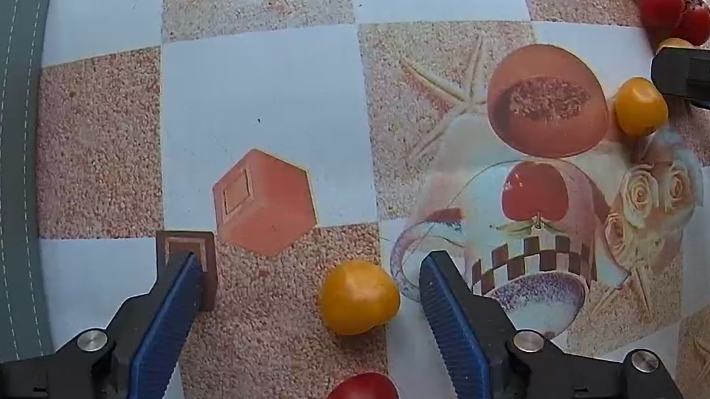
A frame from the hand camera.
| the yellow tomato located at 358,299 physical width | 2.2 cm. |
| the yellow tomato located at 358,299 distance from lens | 10.5 cm. |
